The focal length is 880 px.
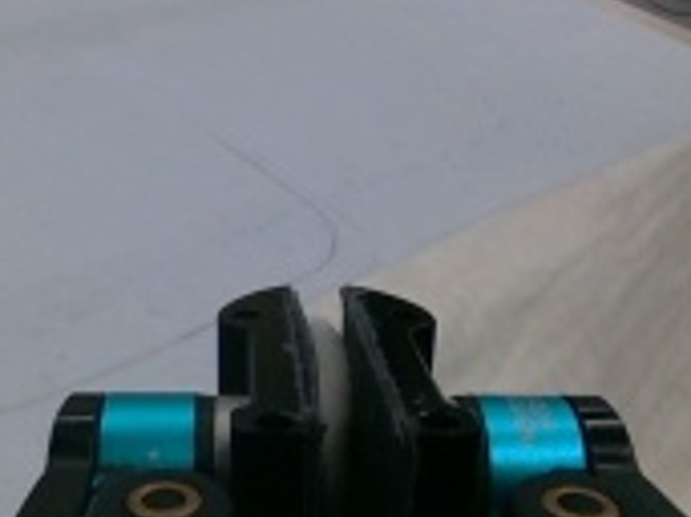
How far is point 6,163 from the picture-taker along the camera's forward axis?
0.259 m

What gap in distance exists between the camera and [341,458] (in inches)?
3.70

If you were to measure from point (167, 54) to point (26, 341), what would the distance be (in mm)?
181

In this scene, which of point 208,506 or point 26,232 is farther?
point 26,232

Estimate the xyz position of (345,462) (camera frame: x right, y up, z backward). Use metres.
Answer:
(0.000, -0.022, -0.094)

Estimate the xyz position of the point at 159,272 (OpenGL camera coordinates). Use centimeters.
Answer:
(-5.1, -0.4, -23.5)

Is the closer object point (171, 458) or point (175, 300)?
point (171, 458)

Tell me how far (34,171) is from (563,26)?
33.4 cm

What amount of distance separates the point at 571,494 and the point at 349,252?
19.3cm

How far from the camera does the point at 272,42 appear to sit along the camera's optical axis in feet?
1.265

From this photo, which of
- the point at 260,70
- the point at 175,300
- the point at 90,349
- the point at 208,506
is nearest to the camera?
the point at 208,506

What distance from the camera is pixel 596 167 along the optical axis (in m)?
0.356

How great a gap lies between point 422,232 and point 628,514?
0.216 m

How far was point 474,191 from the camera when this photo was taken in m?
0.316

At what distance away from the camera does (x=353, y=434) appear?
0.094m

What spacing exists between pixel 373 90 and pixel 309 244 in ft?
0.406

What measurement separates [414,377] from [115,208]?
185 mm

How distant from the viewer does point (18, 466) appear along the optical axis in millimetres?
171

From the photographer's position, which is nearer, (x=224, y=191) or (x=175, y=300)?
(x=175, y=300)

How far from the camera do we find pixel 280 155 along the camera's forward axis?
305mm

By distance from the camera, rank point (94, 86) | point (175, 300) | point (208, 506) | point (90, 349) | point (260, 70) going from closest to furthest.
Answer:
point (208, 506) < point (90, 349) < point (175, 300) < point (94, 86) < point (260, 70)

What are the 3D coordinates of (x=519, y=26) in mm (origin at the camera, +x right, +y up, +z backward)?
(87, 119, -479)

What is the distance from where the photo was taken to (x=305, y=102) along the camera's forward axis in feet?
1.124
